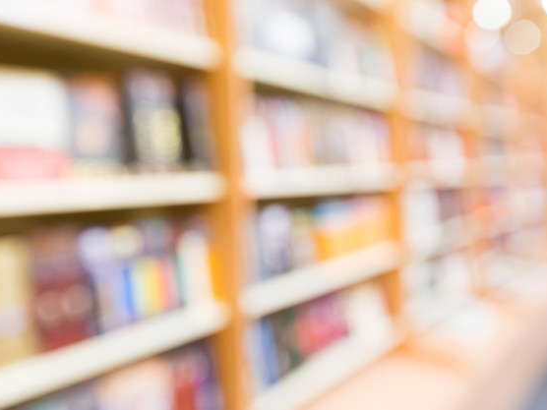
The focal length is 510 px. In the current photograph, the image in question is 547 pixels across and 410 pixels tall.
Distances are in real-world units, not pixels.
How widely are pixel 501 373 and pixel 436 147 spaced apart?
113cm

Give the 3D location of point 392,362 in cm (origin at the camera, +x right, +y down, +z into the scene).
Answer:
(49, 65, 211)

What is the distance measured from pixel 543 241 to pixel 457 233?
2.03 meters

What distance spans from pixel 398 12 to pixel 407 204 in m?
0.81

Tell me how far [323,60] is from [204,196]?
2.55ft

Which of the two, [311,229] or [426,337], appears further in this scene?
[426,337]

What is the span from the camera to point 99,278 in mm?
1065

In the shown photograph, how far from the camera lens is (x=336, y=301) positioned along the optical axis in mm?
1908

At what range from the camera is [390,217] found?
2170 millimetres

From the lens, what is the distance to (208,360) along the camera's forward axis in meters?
1.32

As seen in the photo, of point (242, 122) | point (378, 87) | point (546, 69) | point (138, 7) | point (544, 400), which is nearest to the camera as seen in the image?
point (138, 7)

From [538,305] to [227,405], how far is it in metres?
2.39

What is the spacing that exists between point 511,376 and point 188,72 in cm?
219

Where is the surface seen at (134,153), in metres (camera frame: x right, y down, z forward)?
(-0.32, -0.12, 1.15)

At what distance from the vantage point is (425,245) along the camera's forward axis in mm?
2438

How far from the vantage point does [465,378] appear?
6.56ft

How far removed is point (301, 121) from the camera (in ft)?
5.60

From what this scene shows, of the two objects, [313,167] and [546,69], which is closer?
[313,167]

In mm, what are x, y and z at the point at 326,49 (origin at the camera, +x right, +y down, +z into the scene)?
(187, -551, 1802)

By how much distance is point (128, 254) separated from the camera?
1.14 meters

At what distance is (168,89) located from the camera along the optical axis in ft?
4.07

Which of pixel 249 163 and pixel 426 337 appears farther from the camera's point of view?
pixel 426 337

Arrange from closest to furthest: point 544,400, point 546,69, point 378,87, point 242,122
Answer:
point 242,122
point 378,87
point 544,400
point 546,69
